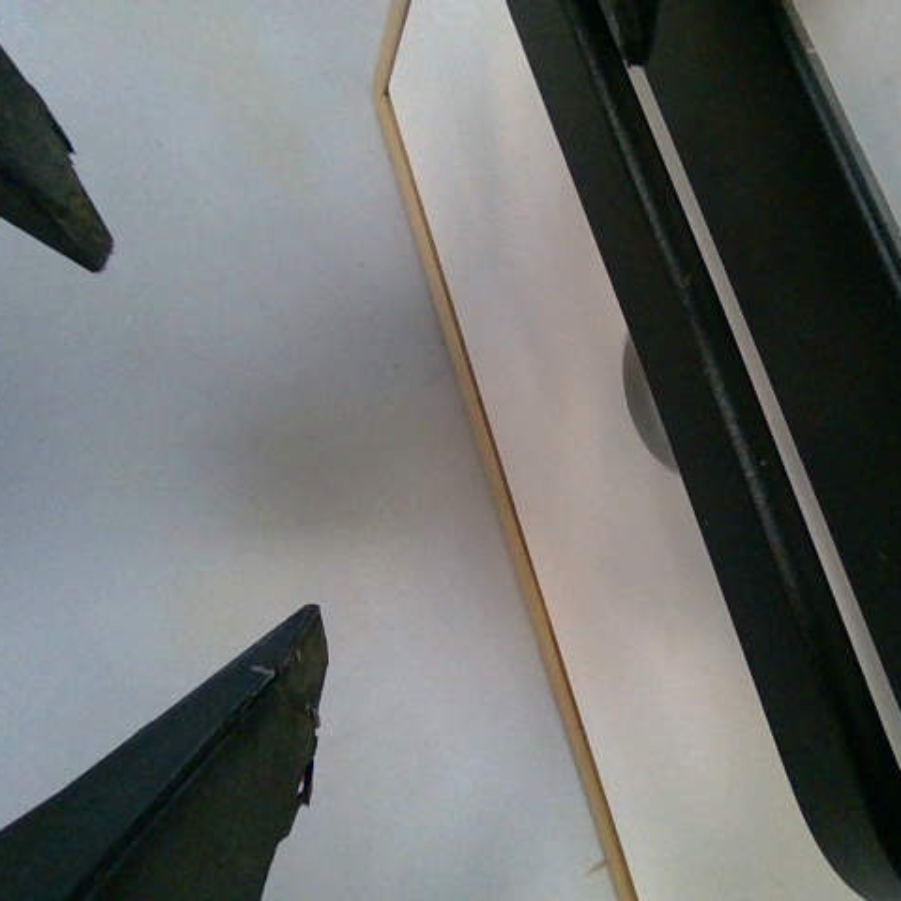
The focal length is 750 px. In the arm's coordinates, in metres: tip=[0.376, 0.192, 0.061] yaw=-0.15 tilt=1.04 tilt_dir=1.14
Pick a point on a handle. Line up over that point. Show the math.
Handle: at (727, 488)
Where the gripper would land: (376, 726)
Gap right in the image ≈ 0.005 m
Gap up in the image ≈ 0.014 m
Image right, in the arm's axes = (cos(yaw), sin(yaw)) = (cos(-0.15), sin(-0.15)) = (0.989, -0.149)
Image up, in the arm's axes = (-sin(yaw), cos(yaw)) = (0.149, 0.989)
Move = gap right · image right + gap up · image up = 0.005 · (0.989, -0.149) + 0.014 · (0.149, 0.989) = (0.007, 0.013) m
Goal = tip + move = (0.376, 0.192) + (0.007, 0.013) = (0.383, 0.205) m
Distance to move = √(0.007² + 0.013²) = 0.015 m
Lined up already (within 0.02 m)? 0.015 < 0.02, so yes
